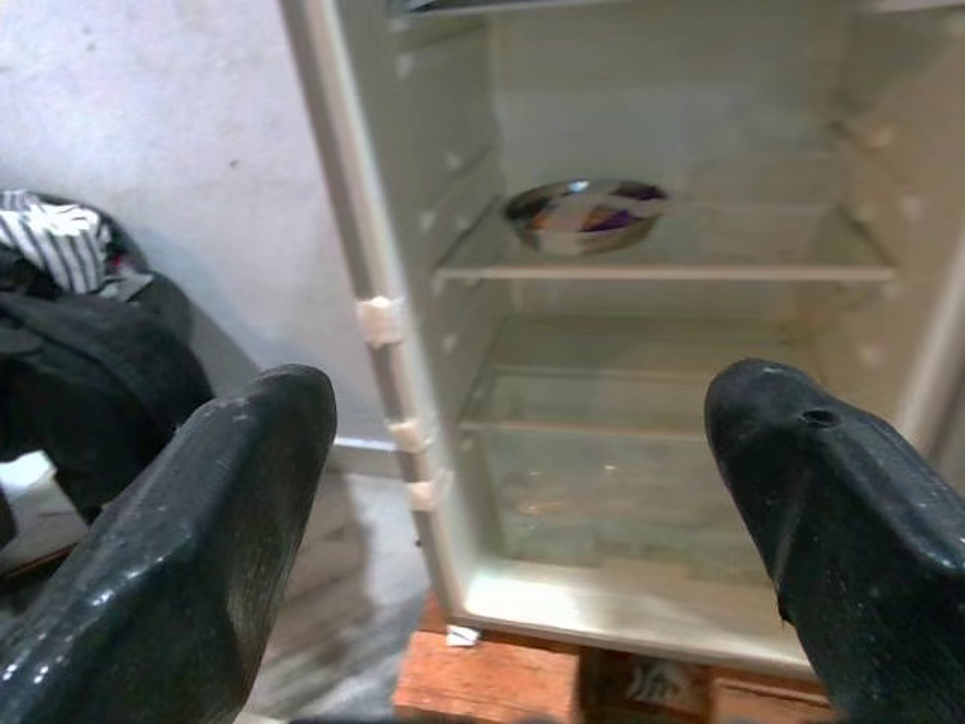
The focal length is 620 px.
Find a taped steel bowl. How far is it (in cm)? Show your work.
Location: (570, 217)
Opposite edges: (507, 217), (658, 217)
Span in the image = 658 - 507 = 151 px
True span ≈ 14.0 cm
Distance from the camera = focal length × true span / span in the image = 620 × 14.0 / 151 = 57.5 cm
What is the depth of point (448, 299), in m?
0.612
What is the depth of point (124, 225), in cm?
108.3
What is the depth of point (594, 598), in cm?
72.5
